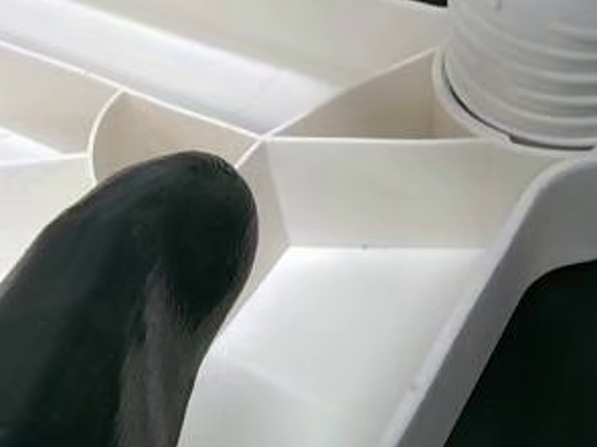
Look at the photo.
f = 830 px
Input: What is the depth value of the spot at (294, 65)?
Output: The spot at (294, 65) lies at roughly 22.5 centimeters from the camera.
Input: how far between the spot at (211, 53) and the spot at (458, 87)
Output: The straight-line distance between the spot at (211, 53) and the spot at (458, 87) is 9.6 centimeters.
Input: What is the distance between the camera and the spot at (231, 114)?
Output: The camera's distance to the spot at (231, 114) comes out to 22.6 centimeters.
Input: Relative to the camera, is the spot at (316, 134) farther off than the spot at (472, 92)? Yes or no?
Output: Yes
